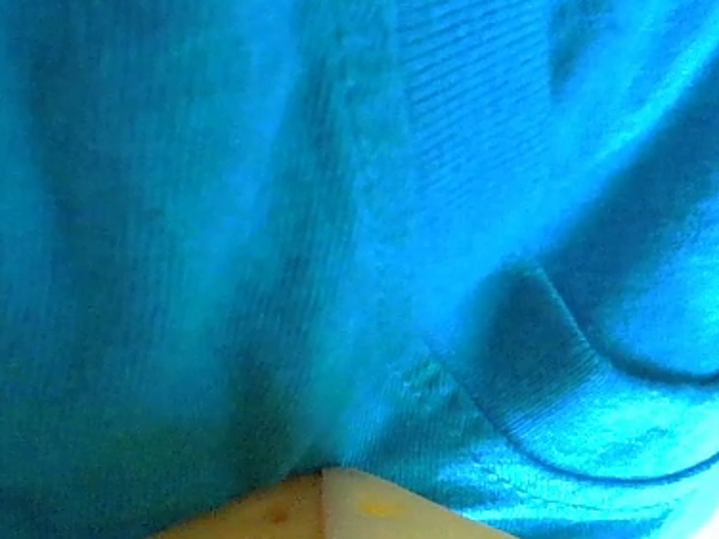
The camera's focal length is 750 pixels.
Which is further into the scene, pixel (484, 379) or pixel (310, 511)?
pixel (484, 379)
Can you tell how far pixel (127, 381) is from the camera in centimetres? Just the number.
7.6
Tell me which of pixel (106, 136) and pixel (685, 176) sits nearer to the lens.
pixel (106, 136)
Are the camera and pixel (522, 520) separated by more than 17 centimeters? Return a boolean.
false
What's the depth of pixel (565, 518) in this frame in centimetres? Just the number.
14.2
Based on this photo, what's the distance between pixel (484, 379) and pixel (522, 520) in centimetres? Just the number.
3.4
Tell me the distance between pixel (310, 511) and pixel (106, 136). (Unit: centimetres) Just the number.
4.4
